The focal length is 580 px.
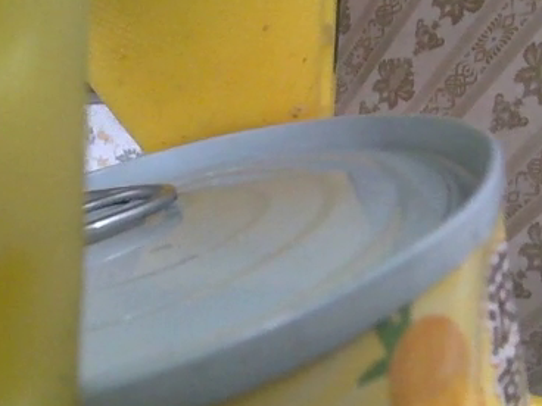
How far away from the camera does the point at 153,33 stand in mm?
103

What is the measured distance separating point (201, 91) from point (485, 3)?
0.66m

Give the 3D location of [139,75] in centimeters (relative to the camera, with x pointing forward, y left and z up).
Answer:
(10.6, 2.5, 2.4)

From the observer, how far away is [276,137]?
0.10 metres

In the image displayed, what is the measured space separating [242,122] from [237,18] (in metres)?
0.02

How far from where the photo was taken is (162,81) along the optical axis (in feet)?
0.34

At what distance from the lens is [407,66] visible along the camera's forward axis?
0.76 metres

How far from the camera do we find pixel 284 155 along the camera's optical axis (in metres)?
0.10

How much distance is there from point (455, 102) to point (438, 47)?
2.81 inches

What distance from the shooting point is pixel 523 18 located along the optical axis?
64.2 centimetres

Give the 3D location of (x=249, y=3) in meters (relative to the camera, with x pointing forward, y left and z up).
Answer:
(0.096, 0.004, 0.033)

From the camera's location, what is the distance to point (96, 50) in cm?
10.5

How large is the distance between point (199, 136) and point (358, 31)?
74.5 cm

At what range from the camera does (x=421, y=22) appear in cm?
73.2

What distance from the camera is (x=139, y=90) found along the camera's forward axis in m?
0.11

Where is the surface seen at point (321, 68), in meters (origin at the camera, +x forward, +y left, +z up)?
(0.099, -0.008, 0.023)
